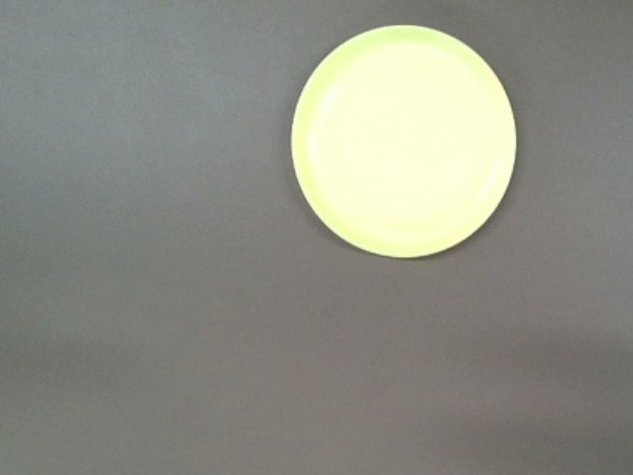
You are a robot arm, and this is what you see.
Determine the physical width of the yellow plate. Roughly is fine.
Probably around 19 centimeters.
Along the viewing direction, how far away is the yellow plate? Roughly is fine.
Somewhere near 51 centimeters.
